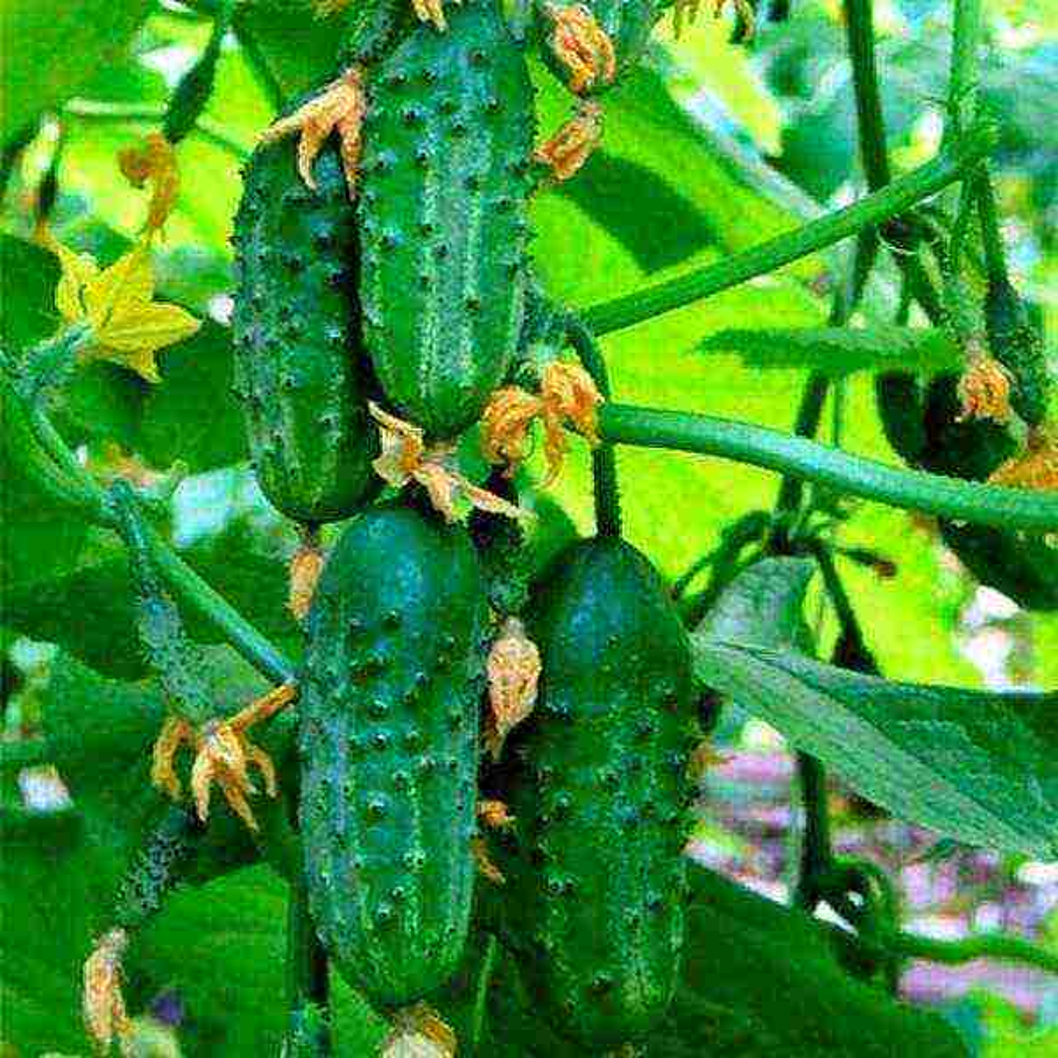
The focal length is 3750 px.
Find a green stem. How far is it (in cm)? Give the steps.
Position in the image: (796, 238)
Edges: (591, 330), (993, 143)
Size in pixels = √((993 - 591)² + (330 - 143)²) = 443 px
Actual size ≈ 9.2 cm
Distance from the camera = focal length · actual size / size in pixels = 3750 · 9.2 / 443 = 77.9 cm
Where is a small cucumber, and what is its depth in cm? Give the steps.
Position in the image: (603, 796)
Edges: (596, 1046), (610, 538)
Size in pixels = √((610 - 596)² + (1046 - 538)²) = 508 px
Actual size ≈ 9.9 cm
Distance from the camera = focal length · actual size / size in pixels = 3750 · 9.9 / 508 = 73.1 cm
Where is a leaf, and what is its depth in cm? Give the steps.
Position in the image: (840, 348)
Edges: (702, 344), (960, 353)
Size in pixels = √((960 - 702)² + (353 - 344)²) = 258 px
Actual size ≈ 6.0 cm
Distance from the camera = focal length · actual size / size in pixels = 3750 · 6.0 / 258 = 87.2 cm
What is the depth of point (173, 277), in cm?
110.0
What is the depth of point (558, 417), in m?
0.706
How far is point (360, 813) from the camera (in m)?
0.693
